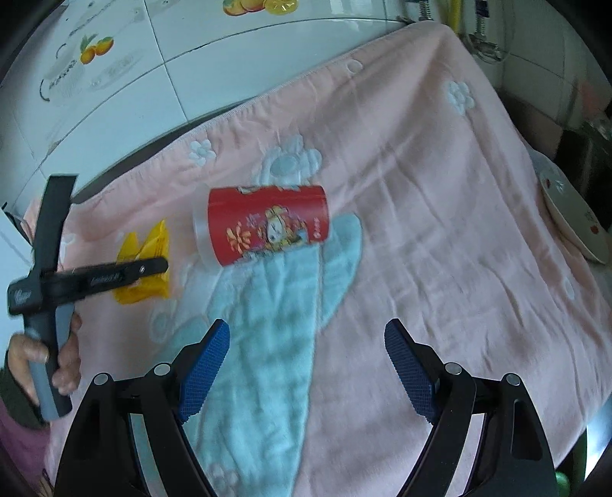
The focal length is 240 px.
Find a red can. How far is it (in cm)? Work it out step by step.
Pixel: (251, 223)
Edge pixels: (195, 228), (328, 218)
Size in pixels = sqrt((328 - 195)**2 + (228 - 218)**2) = 133 px
True size ~ 11.5 cm
Distance from the camera = focal length * true size / size in pixels = 240 * 11.5 / 133 = 20.8 cm
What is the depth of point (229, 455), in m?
0.128
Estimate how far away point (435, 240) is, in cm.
20.9
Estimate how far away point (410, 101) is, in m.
0.218
